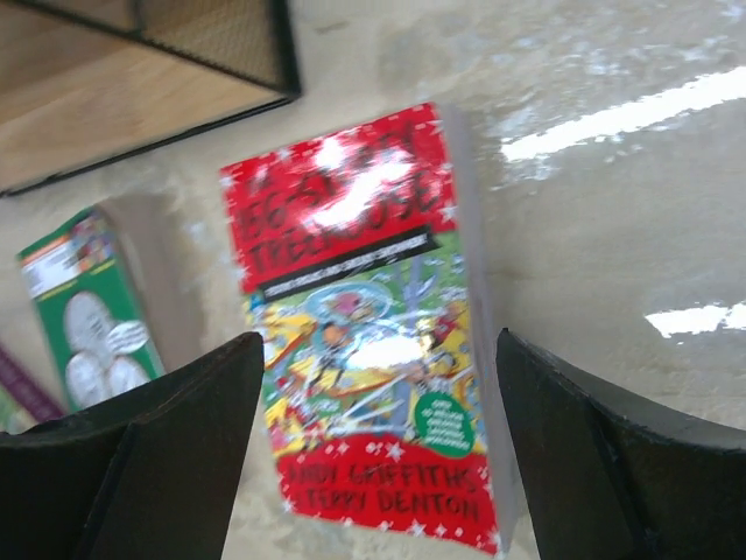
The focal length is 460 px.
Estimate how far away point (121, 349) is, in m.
0.289
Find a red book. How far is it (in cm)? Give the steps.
Location: (356, 228)
Edges: (338, 132), (415, 534)
Span in the image = √((415 − 338)² + (534 − 132)²) = 409 px
Actual span ≈ 19.3 cm
Distance from the camera = focal length × actual span / span in the image = 460 × 19.3 / 409 = 21.7 cm
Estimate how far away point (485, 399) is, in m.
0.200
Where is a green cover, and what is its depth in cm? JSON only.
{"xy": [76, 274], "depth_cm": 29.7}
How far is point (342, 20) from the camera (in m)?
0.219
